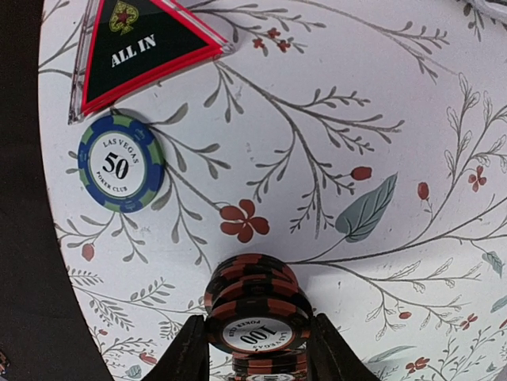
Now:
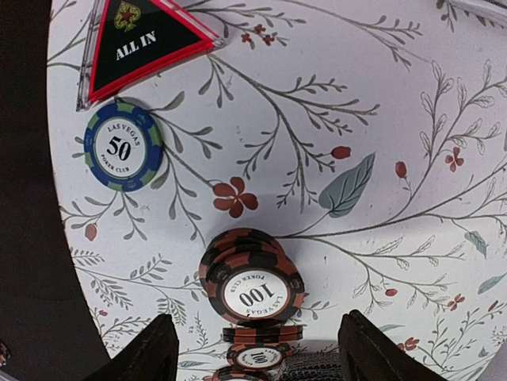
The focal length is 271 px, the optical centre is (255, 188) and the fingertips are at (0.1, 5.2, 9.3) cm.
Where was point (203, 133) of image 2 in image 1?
[209, 151]
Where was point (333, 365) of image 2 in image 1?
out of view
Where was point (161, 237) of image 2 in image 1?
[163, 261]
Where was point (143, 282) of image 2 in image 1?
[145, 305]
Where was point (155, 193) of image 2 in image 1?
[156, 214]
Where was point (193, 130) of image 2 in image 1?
[198, 147]
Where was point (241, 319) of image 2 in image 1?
[249, 353]
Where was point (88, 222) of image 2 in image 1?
[85, 242]
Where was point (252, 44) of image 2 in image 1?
[265, 51]
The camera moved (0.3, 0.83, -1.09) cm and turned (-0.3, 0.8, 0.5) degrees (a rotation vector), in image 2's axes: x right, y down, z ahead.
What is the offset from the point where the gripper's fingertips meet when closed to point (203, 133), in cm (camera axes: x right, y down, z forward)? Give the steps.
Match in image 1: (209, 151)
Lens distortion: small
Corrected for the turn = (209, 151) rotated by (0.3, -0.8, -0.5) degrees = (205, 150)
Parallax in y = 150 − 133 = 17 px
Pixels from centre = 150 − 188 = -38 px
Depth = (focal length × move down − pixels from centre × move ahead) ÷ parallax = (271 × 0.83 − (-38) × (-1.09)) ÷ 17 = (224.93 − 41.42) ÷ 17 = 183.51 ÷ 17 = 10.8 cm
Right of the camera = (x − centre x) × depth ÷ focal length = (203 − 255) × 10.8 ÷ 271 = -2.1 cm
Down from the camera = (y − centre y) × depth ÷ focal length = (133 − 188) × 10.8 ÷ 271 = -2.2 cm
From the fingertips = (right, down, depth) − fingertips = (-2.1, -2.2, 10.8) − (0.1, 5.2, 9.3) = (-2.2, -7.4, 1.5) cm
Between the fingers? no
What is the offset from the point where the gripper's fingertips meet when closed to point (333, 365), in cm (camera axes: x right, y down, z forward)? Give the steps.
Match in image 1: out of view, so can't triangulate
Depth ≈ 13.6 cm
Right of the camera ≈ 4.8 cm
Down from the camera ≈ 10.8 cm
From the fingertips = (right, down, depth) − fingertips = (4.8, 10.8, 13.6) − (0.1, 5.2, 9.3) = (4.7, 5.6, 4.3) cm
Between the fingers? no
